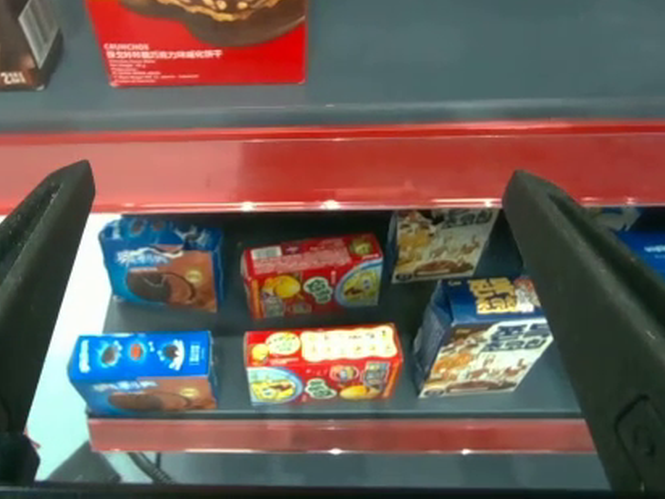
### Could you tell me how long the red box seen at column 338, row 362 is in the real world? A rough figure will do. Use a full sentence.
Based on the photo, the length of the red box seen at column 338, row 362 is estimated at 14 centimeters.

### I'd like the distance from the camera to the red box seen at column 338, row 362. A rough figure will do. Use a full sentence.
Along the camera's viewing axis, the red box seen at column 338, row 362 is 50 centimeters out.

